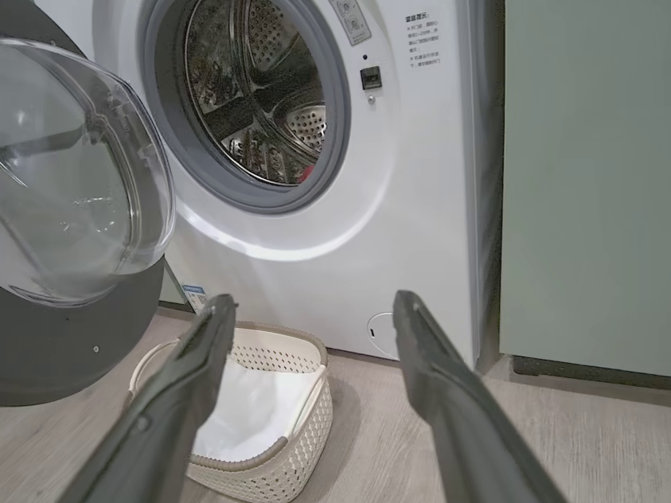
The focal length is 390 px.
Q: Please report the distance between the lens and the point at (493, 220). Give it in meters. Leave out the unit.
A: 0.500
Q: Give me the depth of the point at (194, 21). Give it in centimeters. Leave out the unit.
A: 53.6
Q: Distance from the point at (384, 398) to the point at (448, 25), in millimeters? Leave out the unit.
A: 542
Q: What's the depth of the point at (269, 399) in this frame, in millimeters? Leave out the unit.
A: 634
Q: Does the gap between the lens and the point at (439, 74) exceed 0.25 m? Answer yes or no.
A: Yes
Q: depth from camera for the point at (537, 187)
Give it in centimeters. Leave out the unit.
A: 42.5
